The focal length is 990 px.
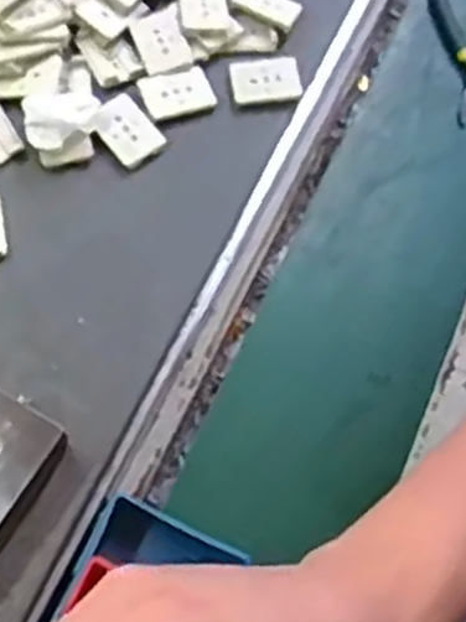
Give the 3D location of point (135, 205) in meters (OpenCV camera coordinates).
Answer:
(-0.050, -0.054, 0.504)

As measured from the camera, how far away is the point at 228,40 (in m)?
0.54

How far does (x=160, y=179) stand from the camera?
20.08 inches

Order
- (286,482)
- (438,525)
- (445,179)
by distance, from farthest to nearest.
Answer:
(445,179), (286,482), (438,525)

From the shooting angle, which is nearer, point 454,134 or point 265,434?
point 265,434

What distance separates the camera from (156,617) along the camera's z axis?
0.26m

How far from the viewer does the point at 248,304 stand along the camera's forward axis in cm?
54.4

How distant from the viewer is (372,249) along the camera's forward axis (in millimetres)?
547

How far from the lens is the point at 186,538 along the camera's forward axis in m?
0.46

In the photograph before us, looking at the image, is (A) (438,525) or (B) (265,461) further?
(B) (265,461)

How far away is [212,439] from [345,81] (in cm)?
22.8

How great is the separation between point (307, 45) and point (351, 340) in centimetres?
17.1

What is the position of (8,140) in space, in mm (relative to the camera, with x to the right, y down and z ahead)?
(-116, -88, 506)

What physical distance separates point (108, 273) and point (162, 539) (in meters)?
0.13

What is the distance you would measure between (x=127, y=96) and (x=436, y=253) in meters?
0.19

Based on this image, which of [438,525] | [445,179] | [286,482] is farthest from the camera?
[445,179]

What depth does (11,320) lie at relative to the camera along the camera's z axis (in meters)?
0.47

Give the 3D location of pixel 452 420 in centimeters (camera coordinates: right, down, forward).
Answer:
(11.2, 5.5, 51.2)

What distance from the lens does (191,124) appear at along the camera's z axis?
20.55 inches

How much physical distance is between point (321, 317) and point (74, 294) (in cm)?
13.8

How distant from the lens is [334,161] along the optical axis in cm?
57.8

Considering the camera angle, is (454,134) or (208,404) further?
(454,134)

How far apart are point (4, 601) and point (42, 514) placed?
0.04m
